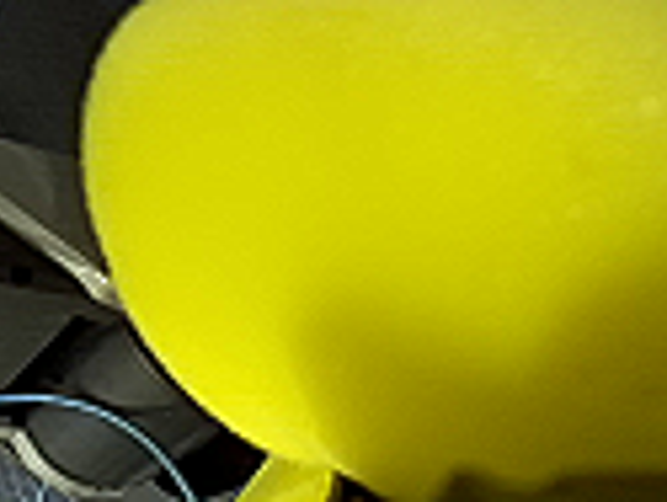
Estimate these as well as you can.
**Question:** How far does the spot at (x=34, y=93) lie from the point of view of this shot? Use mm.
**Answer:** Estimated at 380 mm.

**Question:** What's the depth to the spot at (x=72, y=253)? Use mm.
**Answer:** Maybe 201 mm.

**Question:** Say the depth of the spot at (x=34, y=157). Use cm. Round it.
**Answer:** Roughly 22 cm.

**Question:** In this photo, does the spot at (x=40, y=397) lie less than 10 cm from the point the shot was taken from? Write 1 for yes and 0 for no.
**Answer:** 0

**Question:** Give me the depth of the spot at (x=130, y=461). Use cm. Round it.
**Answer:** Depth: 25 cm.

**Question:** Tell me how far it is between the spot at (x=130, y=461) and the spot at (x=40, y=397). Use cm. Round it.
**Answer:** My estimate is 6 cm.

